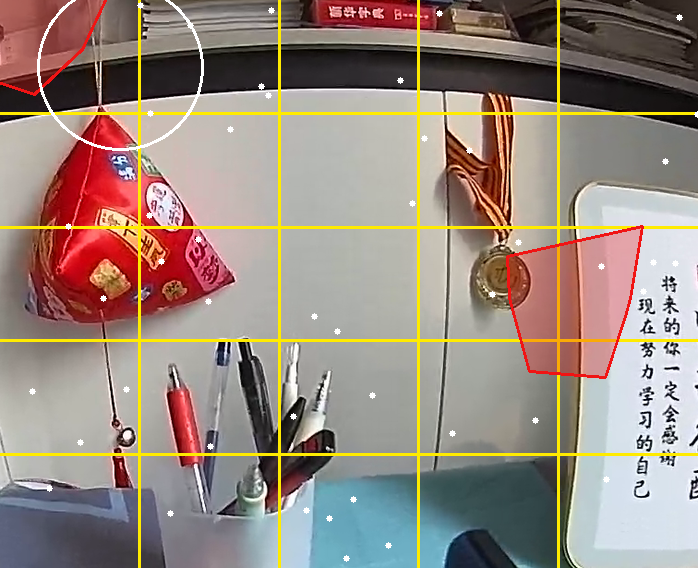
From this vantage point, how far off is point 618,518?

approx. 294 millimeters

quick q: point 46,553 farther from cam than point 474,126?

no

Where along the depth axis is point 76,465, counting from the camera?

approx. 576 millimeters

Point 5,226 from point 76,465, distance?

approx. 288 millimeters

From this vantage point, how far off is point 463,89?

approx. 593 millimeters

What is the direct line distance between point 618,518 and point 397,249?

approx. 361 millimeters

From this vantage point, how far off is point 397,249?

approx. 592 millimeters

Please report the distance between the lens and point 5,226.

approx. 512 millimeters

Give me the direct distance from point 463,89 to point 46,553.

approx. 582 millimeters

